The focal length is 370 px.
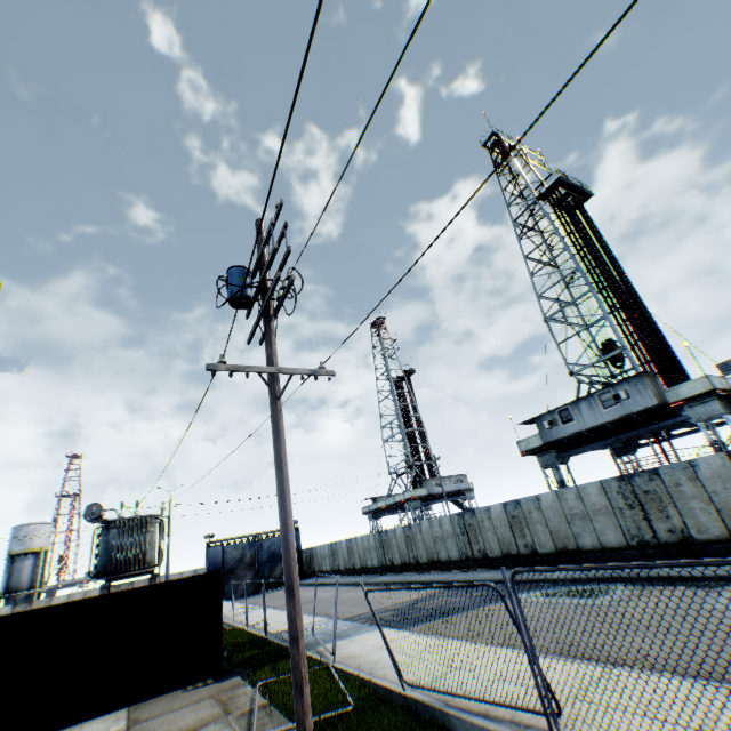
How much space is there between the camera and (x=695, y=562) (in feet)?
12.6

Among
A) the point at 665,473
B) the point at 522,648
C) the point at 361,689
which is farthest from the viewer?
the point at 665,473

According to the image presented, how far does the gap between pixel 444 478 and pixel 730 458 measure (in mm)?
34090

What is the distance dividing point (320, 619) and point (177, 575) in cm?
3027

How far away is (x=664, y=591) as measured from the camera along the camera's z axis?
11.6 meters

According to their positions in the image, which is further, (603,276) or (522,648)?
(603,276)

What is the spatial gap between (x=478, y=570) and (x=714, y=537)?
487 inches

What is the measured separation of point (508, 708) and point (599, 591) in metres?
9.36

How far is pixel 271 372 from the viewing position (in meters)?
6.60

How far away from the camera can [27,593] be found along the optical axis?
43.7m

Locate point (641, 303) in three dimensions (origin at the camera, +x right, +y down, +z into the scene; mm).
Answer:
(19645, -4433, 26031)

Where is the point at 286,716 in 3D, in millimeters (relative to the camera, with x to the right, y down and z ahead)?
(-1675, 7410, 7711)

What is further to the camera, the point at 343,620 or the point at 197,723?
the point at 343,620

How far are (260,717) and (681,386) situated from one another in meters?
22.3

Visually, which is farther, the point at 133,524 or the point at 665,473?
the point at 133,524

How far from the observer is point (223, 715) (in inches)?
333

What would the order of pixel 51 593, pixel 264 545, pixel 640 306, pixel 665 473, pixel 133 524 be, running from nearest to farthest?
1. pixel 665 473
2. pixel 133 524
3. pixel 640 306
4. pixel 264 545
5. pixel 51 593

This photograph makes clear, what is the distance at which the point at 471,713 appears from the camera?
20.8ft

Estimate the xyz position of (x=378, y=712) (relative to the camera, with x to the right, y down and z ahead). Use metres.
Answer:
(0.26, 6.74, 7.11)

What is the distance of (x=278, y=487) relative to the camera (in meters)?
5.81

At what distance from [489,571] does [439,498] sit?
27859 mm

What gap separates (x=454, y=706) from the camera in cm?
668

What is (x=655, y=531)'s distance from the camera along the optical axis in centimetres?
1527
